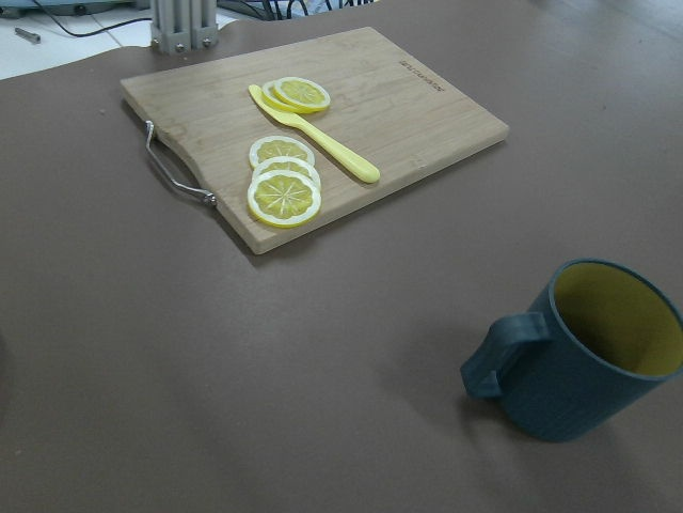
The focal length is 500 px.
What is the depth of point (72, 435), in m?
0.275
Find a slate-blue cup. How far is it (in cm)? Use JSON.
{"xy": [599, 339], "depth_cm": 33.3}
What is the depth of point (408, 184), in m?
0.465
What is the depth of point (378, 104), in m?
0.520
